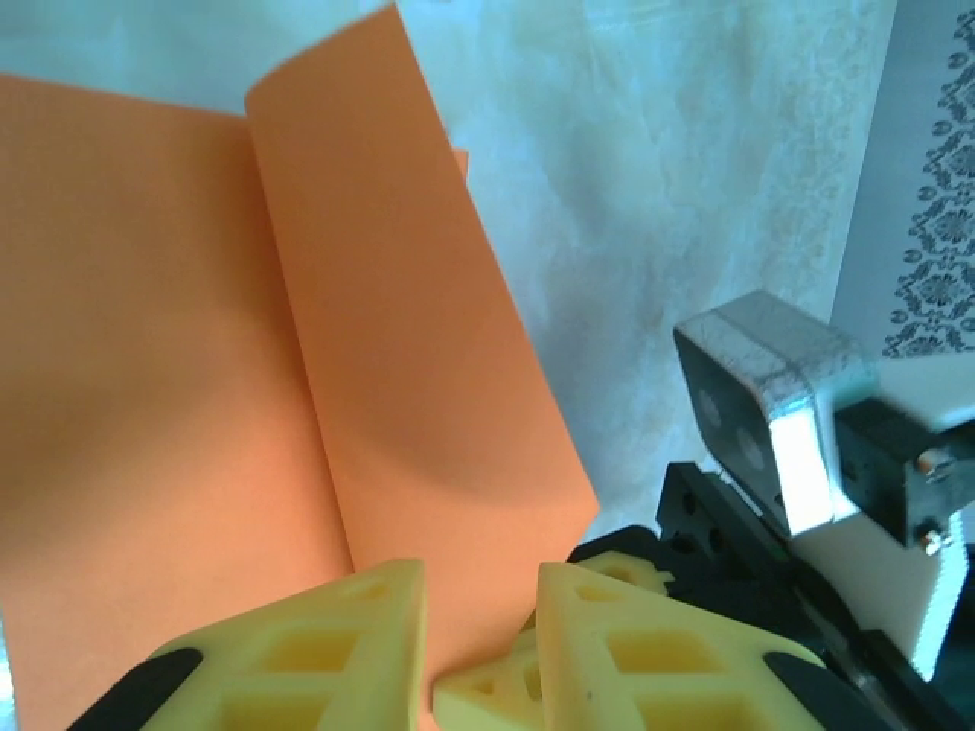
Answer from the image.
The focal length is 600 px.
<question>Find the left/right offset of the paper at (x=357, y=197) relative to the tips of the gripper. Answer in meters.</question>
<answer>0.019 left</answer>
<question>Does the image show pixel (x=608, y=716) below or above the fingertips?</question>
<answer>below</answer>
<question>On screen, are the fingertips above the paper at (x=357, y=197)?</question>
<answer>no</answer>
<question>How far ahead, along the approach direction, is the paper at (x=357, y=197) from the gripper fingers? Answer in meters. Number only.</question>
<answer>0.022</answer>
